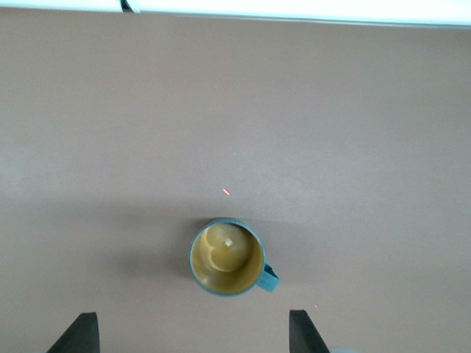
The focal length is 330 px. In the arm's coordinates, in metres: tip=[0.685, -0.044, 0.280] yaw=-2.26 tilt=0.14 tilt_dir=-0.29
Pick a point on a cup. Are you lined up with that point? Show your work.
Cup: at (227, 253)
Going straight down, the gripper lands at: (217, 247)
Error right in the image ≈ 0.013 m
Error up in the image ≈ -0.010 m
Image right, in the arm's axes = (cos(yaw), sin(yaw)) = (cos(-2.26), sin(-2.26)) = (-0.636, -0.772)
Image up, in the arm's axes = (-sin(yaw), cos(yaw)) = (0.772, -0.636)
Move = error right × image right + error up × image up = 0.013 × (-0.636, -0.772) + (-0.010) × (0.772, -0.636) = (-0.016, -0.004) m
New position = tip + move = (0.685, -0.044) + (-0.016, -0.004) = (0.669, -0.048) m
Length of the move = √((-0.016)² + (-0.004)²) = 0.016 m
Lined up (within 0.02 m)? 0.016 < 0.02, so yes
